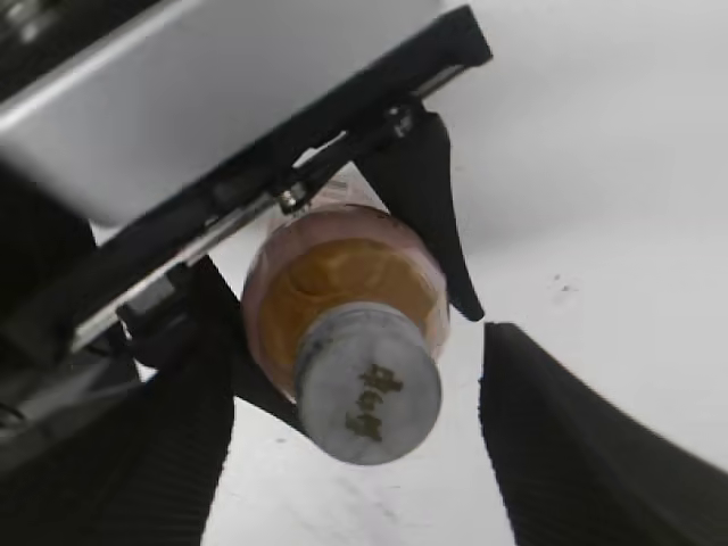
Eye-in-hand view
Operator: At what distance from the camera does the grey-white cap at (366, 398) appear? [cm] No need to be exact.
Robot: around 11 cm
